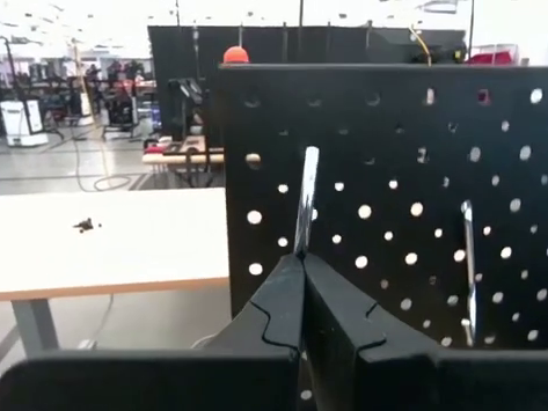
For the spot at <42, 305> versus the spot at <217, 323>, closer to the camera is the spot at <42, 305>.
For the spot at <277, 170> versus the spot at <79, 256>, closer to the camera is the spot at <277, 170>.
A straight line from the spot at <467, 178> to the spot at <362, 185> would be 5.1 cm long.
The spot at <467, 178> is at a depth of 17.4 cm.
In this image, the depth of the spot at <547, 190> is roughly 18.1 cm.
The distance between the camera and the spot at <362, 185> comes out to 16.9 cm.
